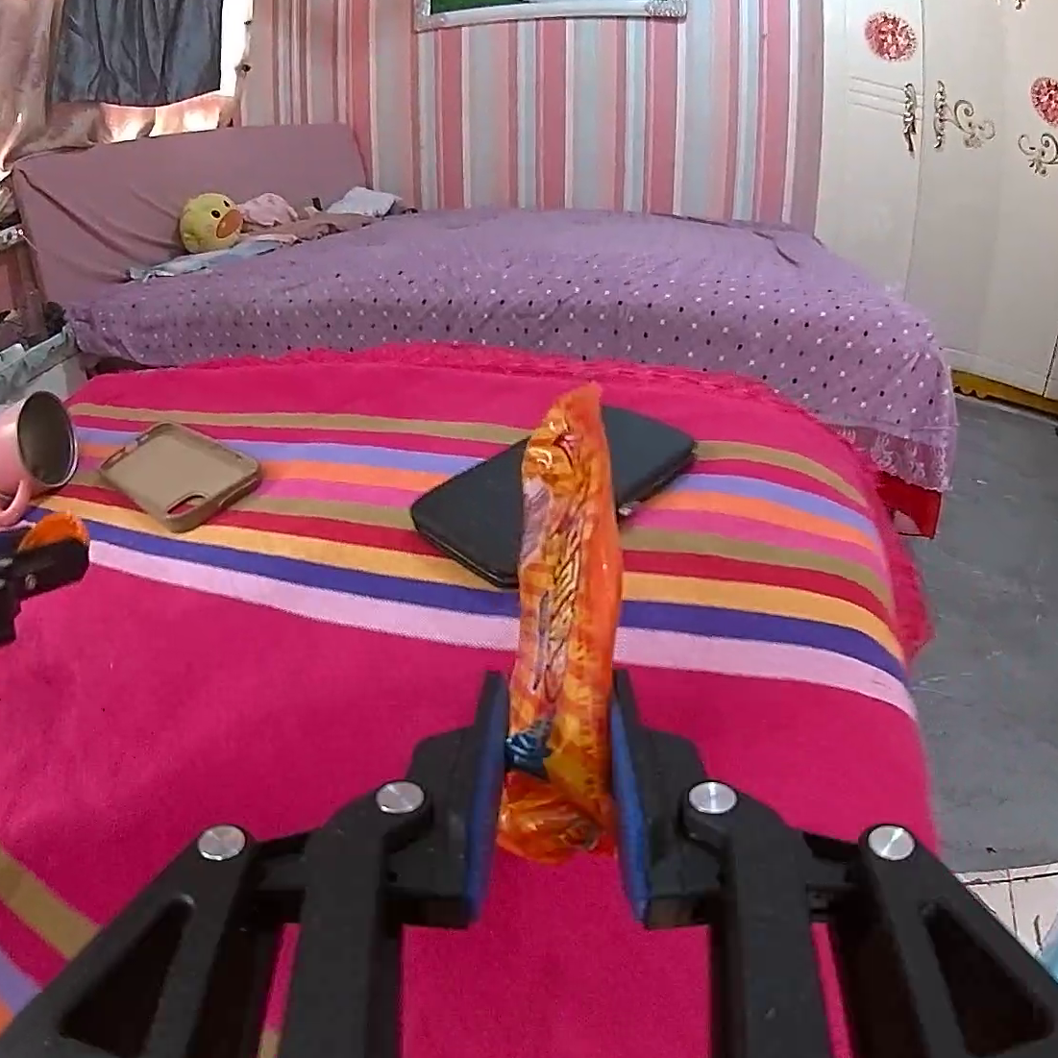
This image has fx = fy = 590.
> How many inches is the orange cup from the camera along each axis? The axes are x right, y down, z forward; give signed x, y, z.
-7.9, 0.0, 7.0
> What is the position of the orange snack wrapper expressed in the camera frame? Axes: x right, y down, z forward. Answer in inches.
0.1, 0.5, 5.1
